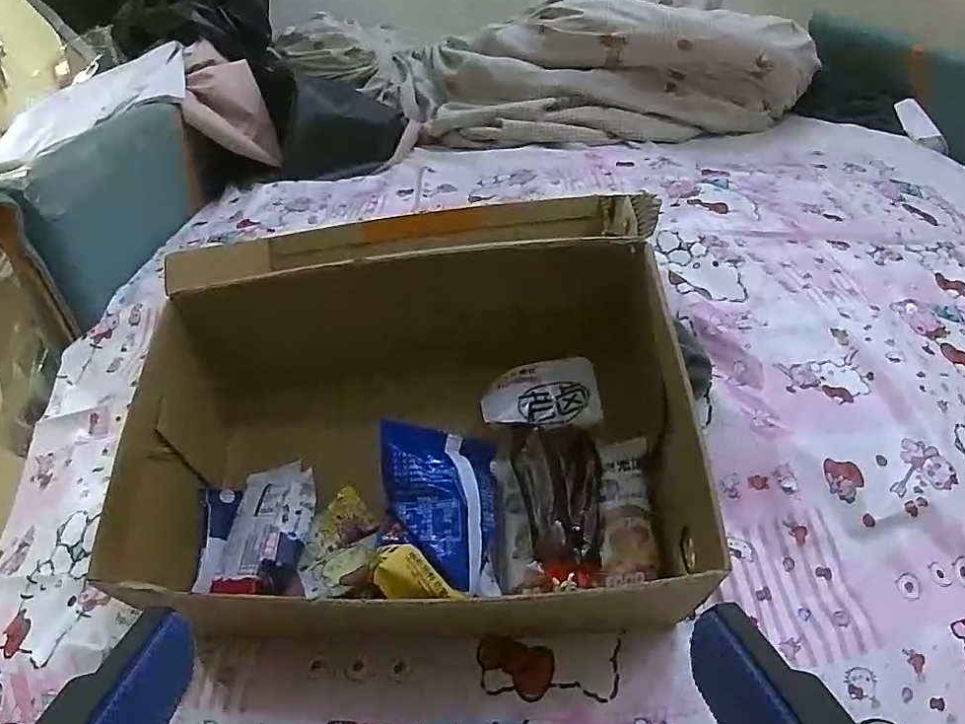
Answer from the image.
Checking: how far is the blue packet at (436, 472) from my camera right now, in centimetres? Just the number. 29.9
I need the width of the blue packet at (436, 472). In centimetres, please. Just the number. 5.3
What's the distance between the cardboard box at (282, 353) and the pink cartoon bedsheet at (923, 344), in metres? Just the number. 0.516
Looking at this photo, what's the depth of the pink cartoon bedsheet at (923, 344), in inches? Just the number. 15.6
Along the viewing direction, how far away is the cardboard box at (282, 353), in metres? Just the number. 0.380
